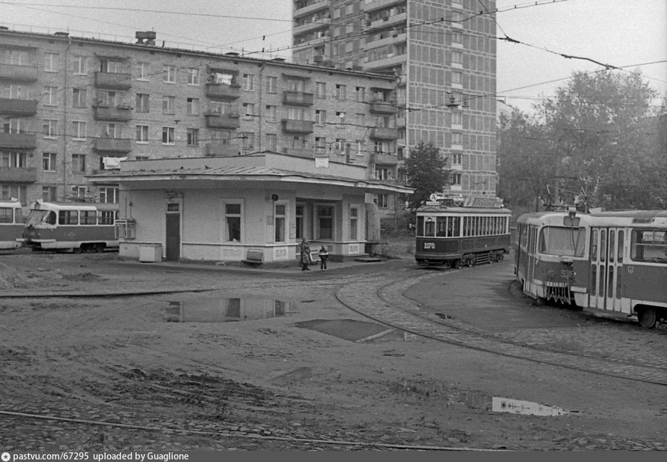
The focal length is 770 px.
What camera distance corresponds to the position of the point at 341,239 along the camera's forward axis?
39.3m

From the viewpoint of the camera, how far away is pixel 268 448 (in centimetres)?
711

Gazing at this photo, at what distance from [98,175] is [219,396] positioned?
29426 millimetres

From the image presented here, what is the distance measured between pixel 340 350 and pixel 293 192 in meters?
22.0

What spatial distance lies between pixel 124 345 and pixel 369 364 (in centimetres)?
423

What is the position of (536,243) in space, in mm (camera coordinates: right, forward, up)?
(5567, 21203, -336)

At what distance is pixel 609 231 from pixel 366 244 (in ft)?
80.9

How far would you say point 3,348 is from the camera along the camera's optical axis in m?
12.4

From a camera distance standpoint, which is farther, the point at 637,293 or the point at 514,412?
the point at 637,293

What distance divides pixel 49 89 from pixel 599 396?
52716 millimetres

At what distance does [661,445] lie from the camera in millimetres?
7629

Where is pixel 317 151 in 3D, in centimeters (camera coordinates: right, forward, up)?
(-146, 6850, 709)

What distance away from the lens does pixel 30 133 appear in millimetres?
55375

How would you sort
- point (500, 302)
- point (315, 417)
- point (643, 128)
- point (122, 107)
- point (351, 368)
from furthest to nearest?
point (643, 128) > point (122, 107) > point (500, 302) > point (351, 368) > point (315, 417)

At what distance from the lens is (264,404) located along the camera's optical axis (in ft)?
29.7

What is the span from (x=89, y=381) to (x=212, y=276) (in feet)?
64.0

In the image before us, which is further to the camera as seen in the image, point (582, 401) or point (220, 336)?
point (220, 336)

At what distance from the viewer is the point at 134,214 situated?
37531 millimetres

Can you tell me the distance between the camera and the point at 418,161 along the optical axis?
215 feet

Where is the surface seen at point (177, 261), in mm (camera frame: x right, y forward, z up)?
(-7370, 36406, -1428)

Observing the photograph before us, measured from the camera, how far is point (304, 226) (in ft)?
127

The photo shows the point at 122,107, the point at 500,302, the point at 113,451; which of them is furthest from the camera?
the point at 122,107

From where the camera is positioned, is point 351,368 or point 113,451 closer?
point 113,451
